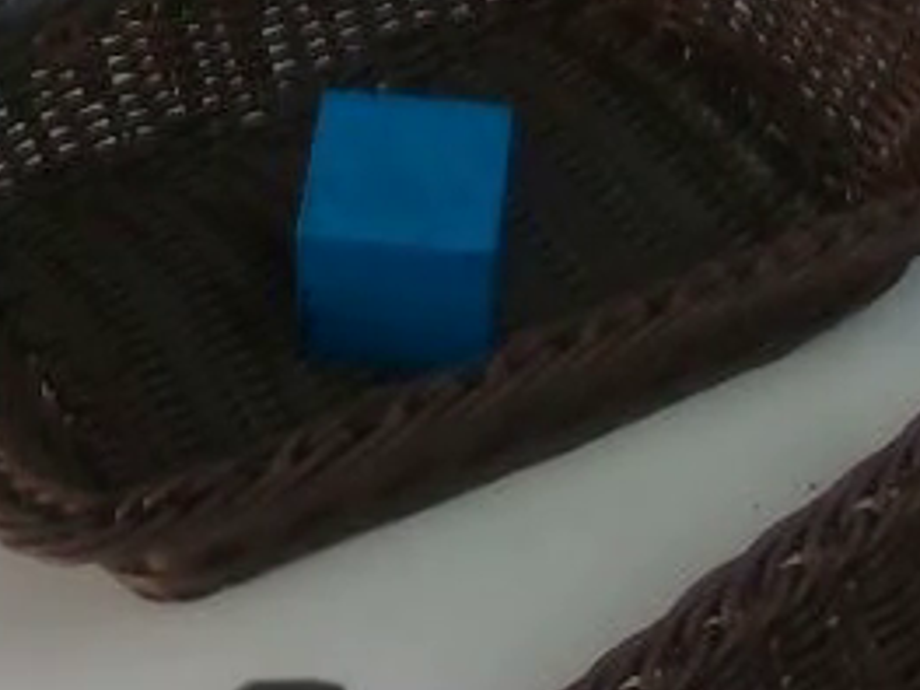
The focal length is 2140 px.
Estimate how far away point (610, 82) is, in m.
0.63
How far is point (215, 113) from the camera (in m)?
0.62
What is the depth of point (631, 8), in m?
0.65
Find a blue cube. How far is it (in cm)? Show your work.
Pixel: (400, 232)
Edge pixels: (390, 365), (411, 96)
Size in the image = √((411 − 390)² + (365 − 96)²) = 270 px
True size ≈ 6.9 cm
Distance from the camera = focal length × true size / size in the image = 2140 × 6.9 / 270 = 54.7 cm
